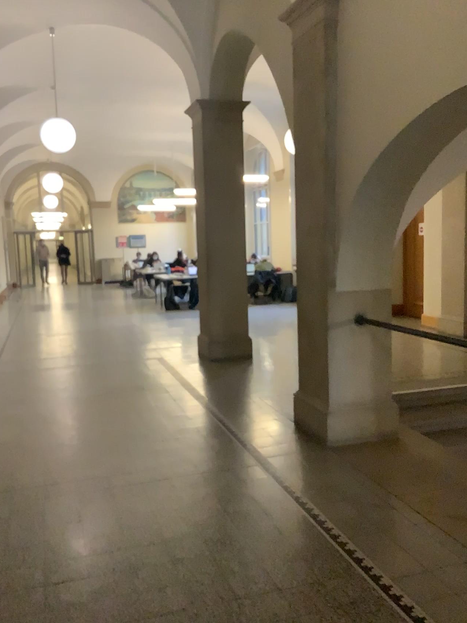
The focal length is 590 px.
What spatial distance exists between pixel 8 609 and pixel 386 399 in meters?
3.03

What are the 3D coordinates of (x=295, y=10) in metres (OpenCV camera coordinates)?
(0.45, -2.19, 4.27)

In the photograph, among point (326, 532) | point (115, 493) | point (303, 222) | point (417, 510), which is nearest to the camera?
point (326, 532)

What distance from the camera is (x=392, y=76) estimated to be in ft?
11.6

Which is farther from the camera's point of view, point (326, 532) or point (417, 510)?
point (417, 510)

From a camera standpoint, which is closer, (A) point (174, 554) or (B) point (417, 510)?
(A) point (174, 554)

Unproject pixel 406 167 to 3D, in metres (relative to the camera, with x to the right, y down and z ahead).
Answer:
(1.15, -0.96, 3.93)

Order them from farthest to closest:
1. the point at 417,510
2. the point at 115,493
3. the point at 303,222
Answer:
1. the point at 303,222
2. the point at 115,493
3. the point at 417,510

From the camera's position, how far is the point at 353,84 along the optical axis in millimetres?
3964

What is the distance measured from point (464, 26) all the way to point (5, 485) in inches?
146

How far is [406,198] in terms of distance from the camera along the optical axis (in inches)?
166

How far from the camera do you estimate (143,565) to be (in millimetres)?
2843

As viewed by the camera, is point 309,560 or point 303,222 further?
point 303,222

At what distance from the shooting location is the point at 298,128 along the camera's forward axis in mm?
4438

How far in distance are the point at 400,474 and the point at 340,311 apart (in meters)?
1.23

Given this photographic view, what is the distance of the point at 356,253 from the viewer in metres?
4.32

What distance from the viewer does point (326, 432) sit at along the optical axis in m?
4.43

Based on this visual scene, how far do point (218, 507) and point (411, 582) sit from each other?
46.4 inches

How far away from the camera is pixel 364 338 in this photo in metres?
4.47

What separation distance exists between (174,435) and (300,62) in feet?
9.76

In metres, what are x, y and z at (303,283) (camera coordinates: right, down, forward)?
(0.54, -0.22, 4.59)

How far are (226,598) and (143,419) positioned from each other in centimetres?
256

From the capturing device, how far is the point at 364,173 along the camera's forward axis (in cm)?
392
